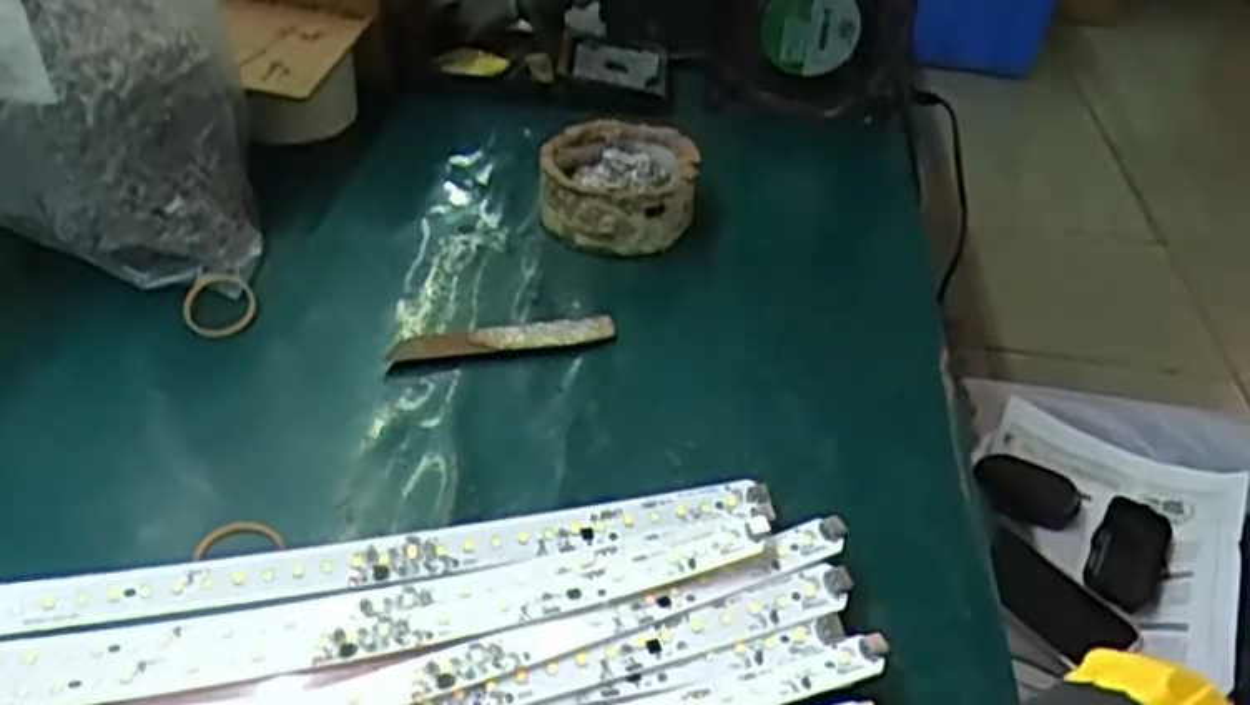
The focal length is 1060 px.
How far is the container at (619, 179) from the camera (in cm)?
57.0
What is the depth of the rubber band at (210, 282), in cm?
48.9
